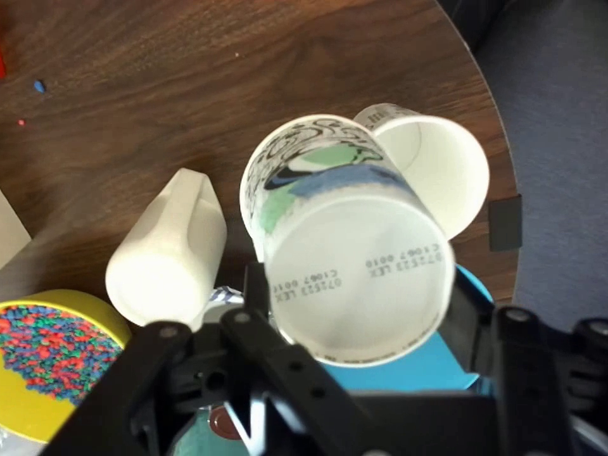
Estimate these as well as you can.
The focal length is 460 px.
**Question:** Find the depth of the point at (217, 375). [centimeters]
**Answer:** Somewhere near 11.5 cm.

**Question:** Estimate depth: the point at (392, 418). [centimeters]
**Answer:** 8.6 cm.

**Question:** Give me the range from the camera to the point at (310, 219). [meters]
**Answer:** Roughly 0.147 m.

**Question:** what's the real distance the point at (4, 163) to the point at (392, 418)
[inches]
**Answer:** ~16.4 in

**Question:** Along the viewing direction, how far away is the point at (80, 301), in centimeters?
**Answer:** It's roughly 40.2 cm from the lens.

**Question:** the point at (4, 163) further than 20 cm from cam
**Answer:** Yes.

